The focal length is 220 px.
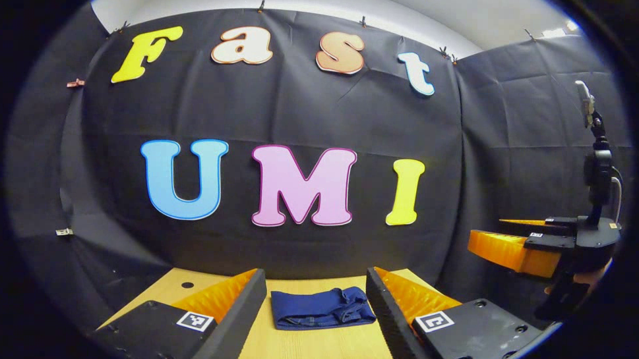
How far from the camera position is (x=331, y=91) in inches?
27.73

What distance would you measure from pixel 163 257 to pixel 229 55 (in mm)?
972

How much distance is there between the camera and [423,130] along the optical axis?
79.7 centimetres

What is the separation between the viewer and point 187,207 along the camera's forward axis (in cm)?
61.4

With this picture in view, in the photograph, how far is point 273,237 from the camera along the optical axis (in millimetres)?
713

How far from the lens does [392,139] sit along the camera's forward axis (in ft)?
2.52

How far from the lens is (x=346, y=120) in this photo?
28.55 inches

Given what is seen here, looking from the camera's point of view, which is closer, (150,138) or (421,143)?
(150,138)

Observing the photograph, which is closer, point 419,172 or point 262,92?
point 262,92

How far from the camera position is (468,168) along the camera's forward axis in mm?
829

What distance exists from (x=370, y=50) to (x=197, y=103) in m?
0.74

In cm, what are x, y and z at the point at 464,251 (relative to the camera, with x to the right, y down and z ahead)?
(70.3, 40.0, 79.3)

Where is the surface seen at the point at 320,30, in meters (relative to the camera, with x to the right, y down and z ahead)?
(0.004, -0.711, 0.679)

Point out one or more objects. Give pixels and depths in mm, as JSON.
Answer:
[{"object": "jeans", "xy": [322, 307], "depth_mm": 598}]

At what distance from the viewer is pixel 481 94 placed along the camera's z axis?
73.2 centimetres

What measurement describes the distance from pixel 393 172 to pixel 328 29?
2.456 feet

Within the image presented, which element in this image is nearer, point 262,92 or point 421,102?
point 262,92

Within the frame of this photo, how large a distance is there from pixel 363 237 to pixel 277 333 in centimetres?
51.4
